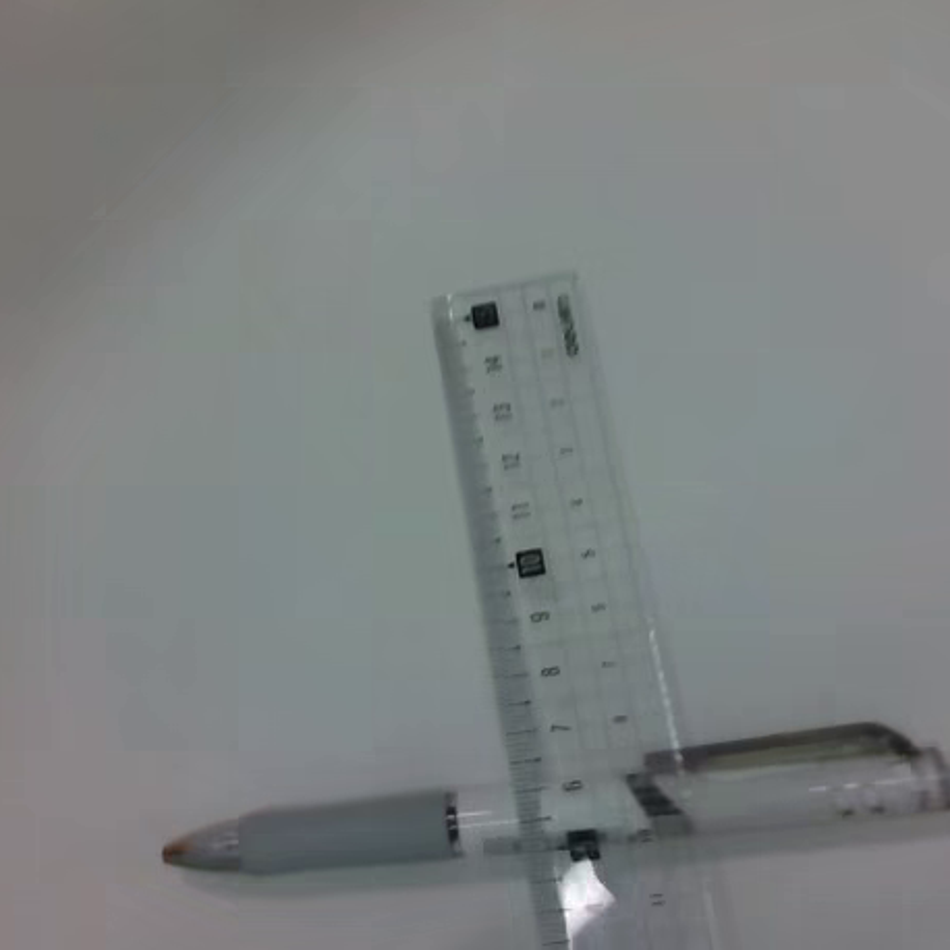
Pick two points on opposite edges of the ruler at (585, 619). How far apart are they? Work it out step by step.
Real size ≈ 2.9 cm
Opposite edges: (489, 638), (644, 609)
Size in pixels = √((644 - 489)² + (638 - 609)²) = 158 px
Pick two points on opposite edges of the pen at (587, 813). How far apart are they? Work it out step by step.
Real size ≈ 1.4 cm
Opposite edges: (583, 775), (593, 857)
Size in pixels = √((593 - 583)² + (857 - 775)²) = 83 px
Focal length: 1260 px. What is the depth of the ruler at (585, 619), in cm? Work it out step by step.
Distance from the camera = focal length × real size / size in pixels = 1260 × 2.9 / 158 = 23.1 cm
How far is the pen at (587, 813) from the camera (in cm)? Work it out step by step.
Distance from the camera = focal length × real size / size in pixels = 1260 × 1.4 / 83 = 21.3 cm
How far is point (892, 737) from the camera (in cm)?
22.3
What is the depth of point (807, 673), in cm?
22.8
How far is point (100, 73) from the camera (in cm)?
27.2
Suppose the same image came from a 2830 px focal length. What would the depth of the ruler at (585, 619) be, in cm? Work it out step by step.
Distance from the camera = focal length × real size / size in pixels = 2830 × 2.9 / 158 = 51.9 cm
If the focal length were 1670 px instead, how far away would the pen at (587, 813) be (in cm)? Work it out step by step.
Distance from the camera = focal length × real size / size in pixels = 1670 × 1.4 / 83 = 28.2 cm
